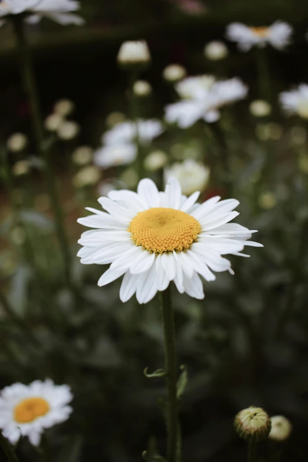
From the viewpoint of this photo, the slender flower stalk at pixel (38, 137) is 38.2 centimeters away.
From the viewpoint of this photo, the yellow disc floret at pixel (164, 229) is 23.8 centimeters away.
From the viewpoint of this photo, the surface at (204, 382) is 37.4 centimeters away.
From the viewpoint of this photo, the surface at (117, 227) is 24.6 centimeters away.
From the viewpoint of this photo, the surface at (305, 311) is 42.8 centimeters away.
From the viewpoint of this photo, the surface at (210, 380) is 37.9 centimeters away.
